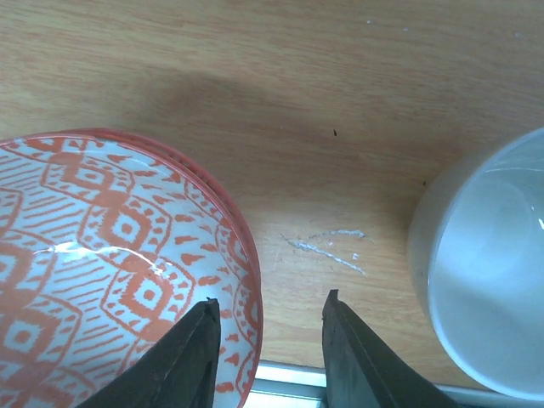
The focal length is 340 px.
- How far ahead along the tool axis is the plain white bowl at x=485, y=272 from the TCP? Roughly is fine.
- 79 millimeters
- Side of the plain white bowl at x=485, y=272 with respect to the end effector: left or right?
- Right
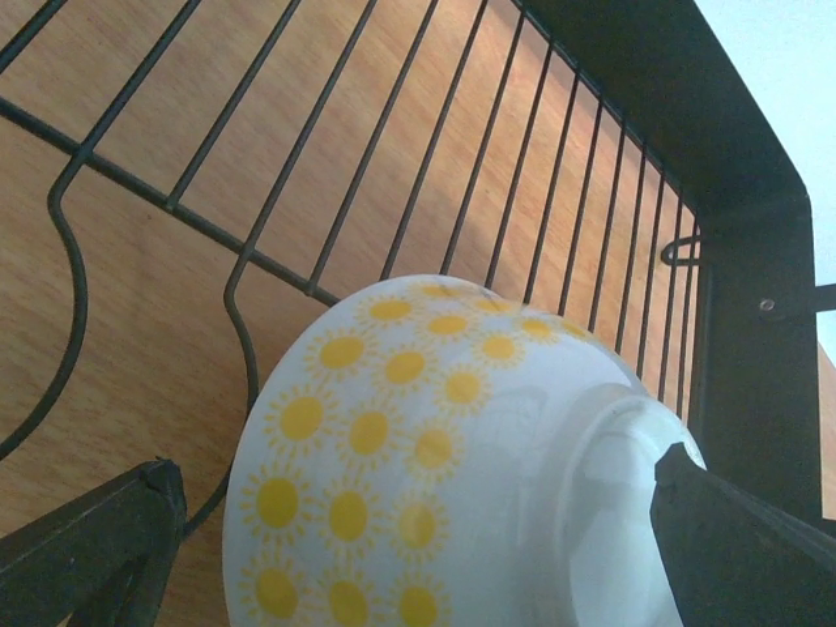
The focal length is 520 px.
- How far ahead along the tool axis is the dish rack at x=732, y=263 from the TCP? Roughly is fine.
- 177 millimeters
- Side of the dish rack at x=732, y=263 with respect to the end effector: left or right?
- Right
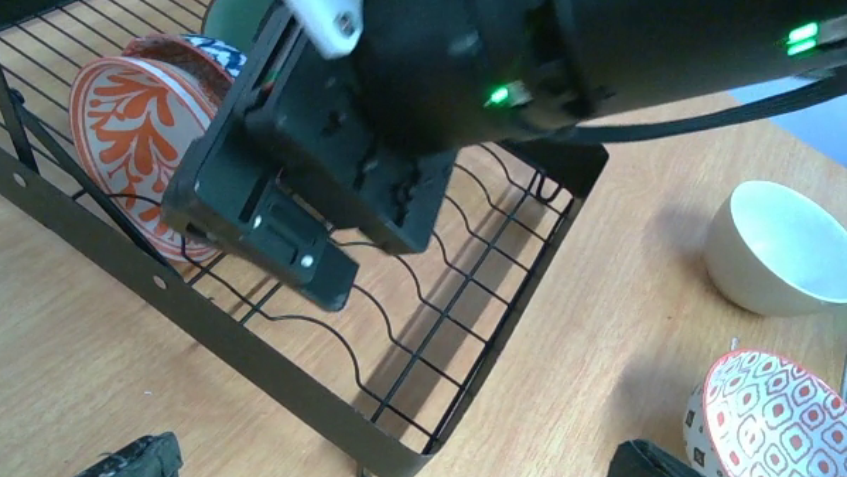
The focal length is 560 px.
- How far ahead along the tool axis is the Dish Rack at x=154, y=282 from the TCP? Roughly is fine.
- 172 millimeters
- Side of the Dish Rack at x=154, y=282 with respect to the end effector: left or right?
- Left
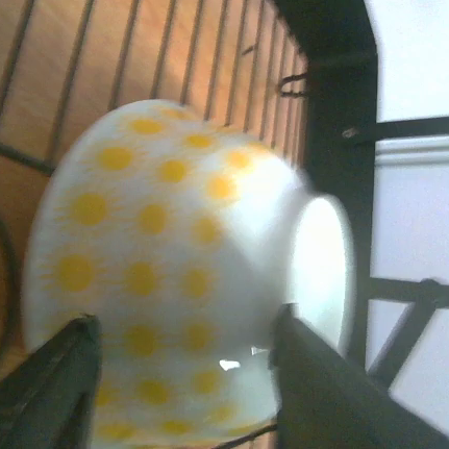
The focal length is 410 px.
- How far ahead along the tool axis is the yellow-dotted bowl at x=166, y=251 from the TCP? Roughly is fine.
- 11 millimeters
